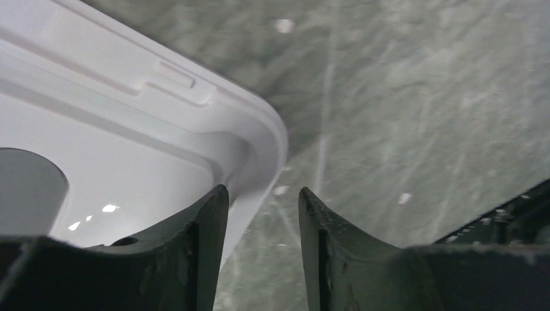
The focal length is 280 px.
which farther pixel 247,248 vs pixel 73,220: Pixel 247,248
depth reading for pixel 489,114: 20.8 cm
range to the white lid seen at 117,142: 13.4 cm
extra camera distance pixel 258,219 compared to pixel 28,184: 5.3 cm
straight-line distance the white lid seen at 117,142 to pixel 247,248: 10.6 cm
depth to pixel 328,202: 19.5 cm
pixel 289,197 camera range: 18.2 cm
